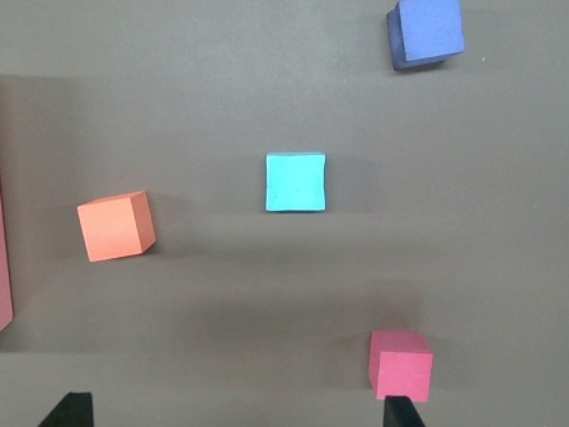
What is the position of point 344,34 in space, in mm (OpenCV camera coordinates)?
(66, -196, 545)

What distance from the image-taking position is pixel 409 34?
489 millimetres

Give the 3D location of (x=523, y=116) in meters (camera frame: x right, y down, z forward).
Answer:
(0.269, -0.109, 0.560)

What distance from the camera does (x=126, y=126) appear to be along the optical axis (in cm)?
56.1

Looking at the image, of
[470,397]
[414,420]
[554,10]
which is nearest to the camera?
[414,420]

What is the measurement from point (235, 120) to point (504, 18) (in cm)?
31.5

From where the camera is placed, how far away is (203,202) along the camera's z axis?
0.57m

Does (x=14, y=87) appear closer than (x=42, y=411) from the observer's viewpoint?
Yes

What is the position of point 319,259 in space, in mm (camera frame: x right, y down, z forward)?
(41, 55, 586)

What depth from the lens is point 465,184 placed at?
572mm

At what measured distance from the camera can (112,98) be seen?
0.56 meters

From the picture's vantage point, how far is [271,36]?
545 millimetres

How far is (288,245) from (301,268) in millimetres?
32

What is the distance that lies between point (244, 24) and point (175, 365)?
413mm

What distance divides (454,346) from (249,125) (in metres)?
0.36

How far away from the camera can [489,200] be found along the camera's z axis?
22.64 inches

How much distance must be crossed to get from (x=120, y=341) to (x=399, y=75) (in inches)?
18.06

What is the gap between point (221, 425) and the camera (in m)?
0.62

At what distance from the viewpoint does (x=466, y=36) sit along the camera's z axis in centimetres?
54.6

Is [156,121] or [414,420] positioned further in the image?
[156,121]

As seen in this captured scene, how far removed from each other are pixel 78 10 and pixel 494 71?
0.47 meters

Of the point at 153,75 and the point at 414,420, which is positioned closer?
the point at 414,420

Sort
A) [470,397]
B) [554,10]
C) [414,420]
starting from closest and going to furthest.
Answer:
[414,420]
[554,10]
[470,397]
